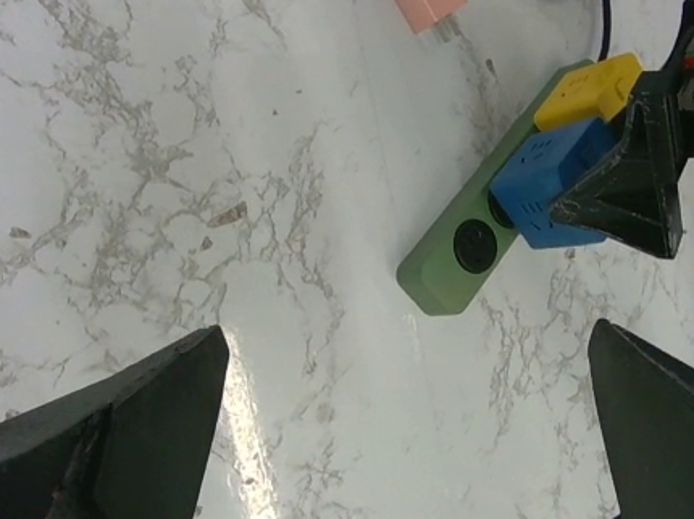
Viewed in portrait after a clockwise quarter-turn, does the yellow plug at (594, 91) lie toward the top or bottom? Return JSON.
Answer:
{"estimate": "bottom"}
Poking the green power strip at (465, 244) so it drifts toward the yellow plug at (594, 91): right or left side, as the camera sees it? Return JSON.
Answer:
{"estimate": "left"}
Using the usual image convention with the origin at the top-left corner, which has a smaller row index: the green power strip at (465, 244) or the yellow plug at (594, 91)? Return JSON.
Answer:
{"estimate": "the yellow plug"}
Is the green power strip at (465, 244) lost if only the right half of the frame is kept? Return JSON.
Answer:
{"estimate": "no"}
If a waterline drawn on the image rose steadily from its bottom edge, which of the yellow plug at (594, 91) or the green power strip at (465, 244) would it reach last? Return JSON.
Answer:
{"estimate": "the yellow plug"}
